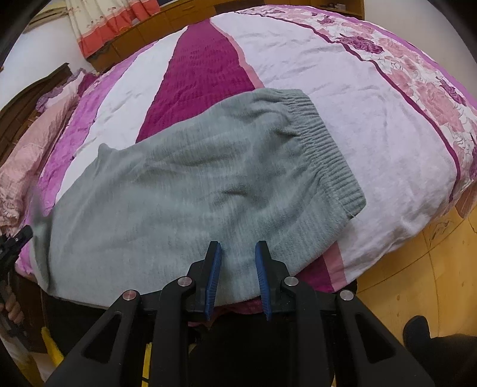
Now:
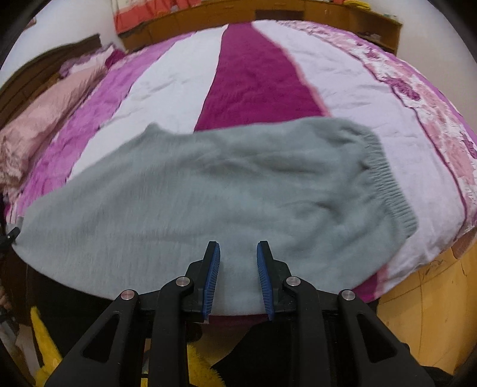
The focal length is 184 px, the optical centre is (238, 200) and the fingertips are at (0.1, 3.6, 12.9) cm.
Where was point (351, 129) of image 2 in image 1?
[267, 97]
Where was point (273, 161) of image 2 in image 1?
[185, 156]
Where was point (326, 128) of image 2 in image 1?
[238, 105]
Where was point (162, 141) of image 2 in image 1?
[110, 159]
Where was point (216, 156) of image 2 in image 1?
[143, 164]
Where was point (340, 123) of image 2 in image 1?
[253, 95]
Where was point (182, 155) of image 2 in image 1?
[120, 170]
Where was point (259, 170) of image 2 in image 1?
[176, 169]
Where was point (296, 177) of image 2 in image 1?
[208, 167]
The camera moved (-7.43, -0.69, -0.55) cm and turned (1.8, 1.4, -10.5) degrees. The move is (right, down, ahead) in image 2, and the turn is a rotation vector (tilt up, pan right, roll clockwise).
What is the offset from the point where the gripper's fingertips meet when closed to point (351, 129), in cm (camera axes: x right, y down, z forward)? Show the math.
In image 1: (267, 97)
Lens distortion: too large to triangulate
Depth by eye ≈ 14.6 cm
Right of the camera ≈ 11.2 cm
Down from the camera ≈ -7.0 cm
Offset = (right, down, depth) - fingertips = (11.2, -7.0, 14.6) - (0.1, 3.6, 12.9) = (11.1, -10.6, 1.7) cm
Between the fingers? no
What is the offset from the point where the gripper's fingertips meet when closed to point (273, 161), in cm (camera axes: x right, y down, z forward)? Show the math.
In image 1: (185, 156)
Lens distortion: small
With the camera's turn undone = (185, 156) rotated by (-1.8, -1.4, 10.5) degrees = (189, 152)
Shift in x = 189 - 273 = -84 px
Pixels from centre = 189 - 238 = -49 px
Depth = (focal length × move right - pixels from centre × move ahead) / shift = (184 × (-7.43) - (-49) × (-0.55)) / (-84) = (-1367.12 - 26.95) / (-84) = -1394.07 / (-84) = 16.6 cm
Right of the camera ≈ 3.2 cm
Down from the camera ≈ -3.7 cm
Offset = (right, down, depth) - fingertips = (3.2, -3.7, 16.6) - (0.1, 3.6, 12.9) = (3.1, -7.3, 3.7) cm
Between the fingers? no
